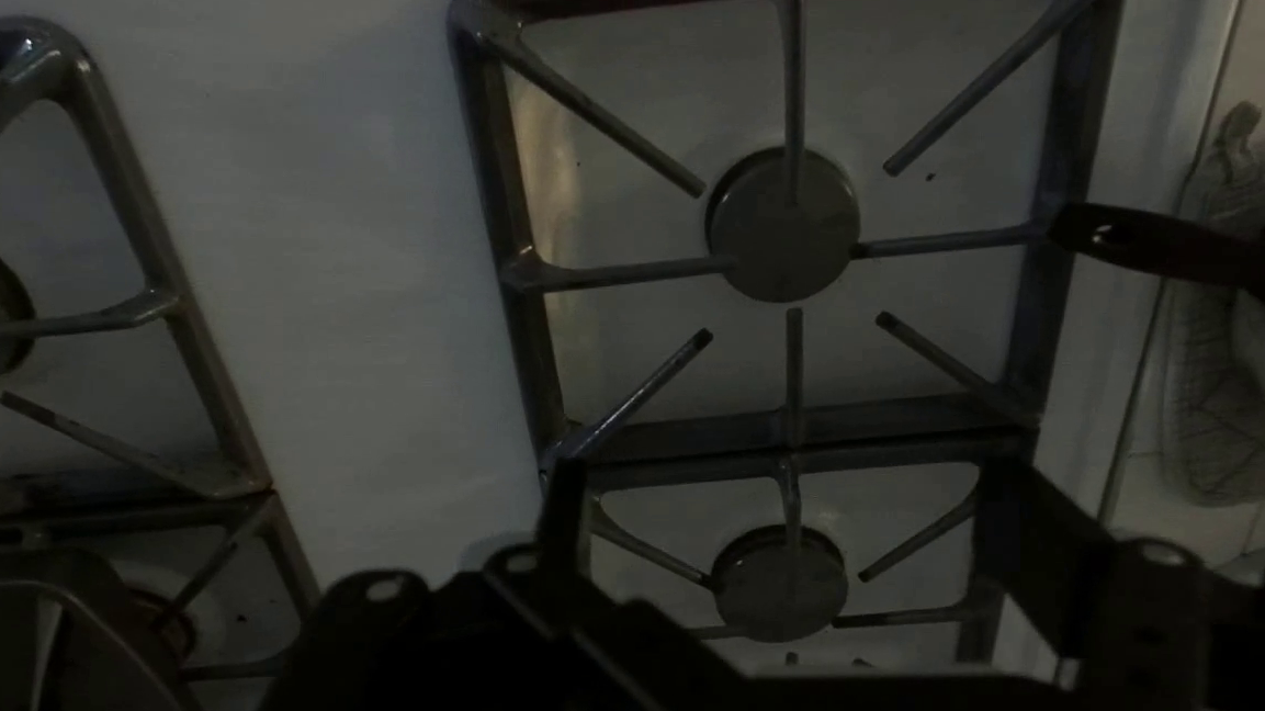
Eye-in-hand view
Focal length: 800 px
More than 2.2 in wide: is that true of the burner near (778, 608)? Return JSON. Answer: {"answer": true}
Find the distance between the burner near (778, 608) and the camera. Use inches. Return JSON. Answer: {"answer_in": 19.0}
